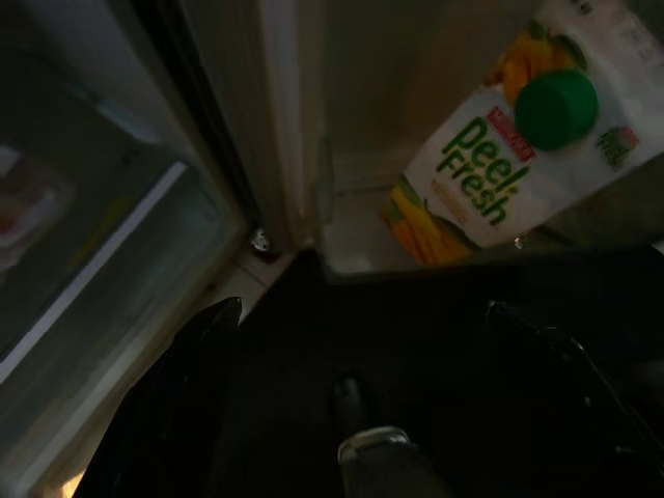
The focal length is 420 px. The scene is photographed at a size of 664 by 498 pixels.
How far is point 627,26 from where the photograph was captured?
123 mm

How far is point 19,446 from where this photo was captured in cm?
45.6

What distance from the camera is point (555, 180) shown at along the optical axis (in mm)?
166

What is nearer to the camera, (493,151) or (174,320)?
(493,151)

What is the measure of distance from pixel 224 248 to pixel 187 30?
1.337 ft

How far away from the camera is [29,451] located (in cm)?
47.8

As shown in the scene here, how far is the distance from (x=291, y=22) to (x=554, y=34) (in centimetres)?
8.8

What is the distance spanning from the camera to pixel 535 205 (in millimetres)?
179

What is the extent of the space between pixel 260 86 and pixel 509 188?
120mm

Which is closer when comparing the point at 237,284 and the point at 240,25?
the point at 240,25

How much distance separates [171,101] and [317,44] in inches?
5.22

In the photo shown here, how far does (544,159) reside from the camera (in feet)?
0.540

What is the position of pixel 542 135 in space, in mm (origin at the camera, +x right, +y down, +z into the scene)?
(75, -41, 153)

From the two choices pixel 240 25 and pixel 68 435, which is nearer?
pixel 240 25

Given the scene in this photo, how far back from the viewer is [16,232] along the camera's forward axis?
0.277 m

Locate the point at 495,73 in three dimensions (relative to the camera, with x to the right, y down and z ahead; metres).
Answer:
(0.062, -0.068, 0.164)

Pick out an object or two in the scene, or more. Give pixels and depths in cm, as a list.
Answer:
- Peel Fresh juice carton [498,155]: 17.8 cm

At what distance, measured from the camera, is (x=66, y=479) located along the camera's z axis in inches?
21.49
